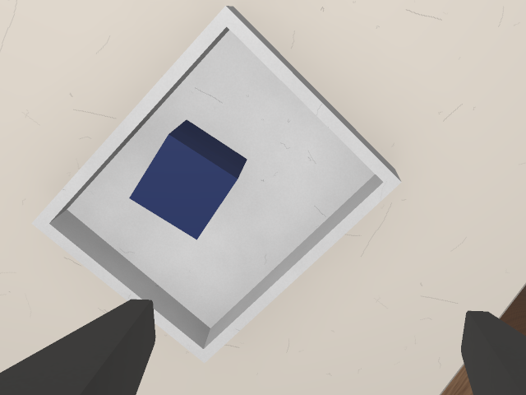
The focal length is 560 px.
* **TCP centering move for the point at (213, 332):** left: 5.0 cm, then down: 9.1 cm
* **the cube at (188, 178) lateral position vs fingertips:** left: 5.0 cm
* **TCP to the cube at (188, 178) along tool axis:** 11.1 cm
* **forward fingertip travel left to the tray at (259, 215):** 14.2 cm
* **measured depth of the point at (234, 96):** 24.6 cm
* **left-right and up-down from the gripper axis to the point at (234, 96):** left: 3.5 cm, then up: 2.2 cm
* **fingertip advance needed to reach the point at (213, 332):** 13.1 cm
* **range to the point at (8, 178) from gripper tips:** 20.4 cm
